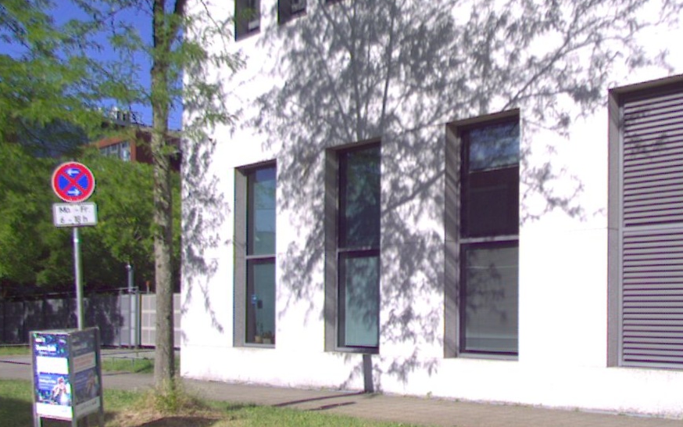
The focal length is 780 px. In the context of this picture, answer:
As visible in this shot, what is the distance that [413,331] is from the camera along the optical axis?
13049 mm

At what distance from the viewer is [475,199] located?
1441 cm

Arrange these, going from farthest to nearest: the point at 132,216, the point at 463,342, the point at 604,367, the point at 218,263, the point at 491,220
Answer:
the point at 132,216
the point at 218,263
the point at 491,220
the point at 463,342
the point at 604,367

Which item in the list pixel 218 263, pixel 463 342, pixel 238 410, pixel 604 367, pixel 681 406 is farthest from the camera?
pixel 218 263

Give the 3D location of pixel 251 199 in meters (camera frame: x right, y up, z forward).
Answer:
(-1.94, 0.26, 17.69)

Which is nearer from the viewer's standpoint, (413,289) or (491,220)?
(413,289)

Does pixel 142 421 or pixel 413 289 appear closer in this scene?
pixel 142 421

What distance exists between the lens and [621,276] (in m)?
10.6

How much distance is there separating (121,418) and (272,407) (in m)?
2.76

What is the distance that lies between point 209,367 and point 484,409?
811cm

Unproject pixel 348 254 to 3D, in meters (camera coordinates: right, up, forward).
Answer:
(0.15, -0.76, 14.80)

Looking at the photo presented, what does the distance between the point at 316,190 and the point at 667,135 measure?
22.8 feet

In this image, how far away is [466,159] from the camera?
13095 millimetres

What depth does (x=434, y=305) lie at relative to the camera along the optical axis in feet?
41.7

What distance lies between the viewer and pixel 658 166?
10.3 meters

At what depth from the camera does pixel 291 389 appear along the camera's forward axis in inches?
603

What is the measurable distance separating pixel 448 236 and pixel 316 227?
3181mm

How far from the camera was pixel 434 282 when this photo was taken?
1279 cm

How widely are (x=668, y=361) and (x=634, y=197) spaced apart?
2.26 meters

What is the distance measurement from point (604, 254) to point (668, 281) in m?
0.95

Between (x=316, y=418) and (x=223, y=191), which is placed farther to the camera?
(x=223, y=191)

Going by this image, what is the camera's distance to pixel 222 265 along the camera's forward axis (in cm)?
1735

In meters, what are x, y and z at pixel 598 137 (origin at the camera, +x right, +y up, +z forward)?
(3.61, 1.05, 10.79)
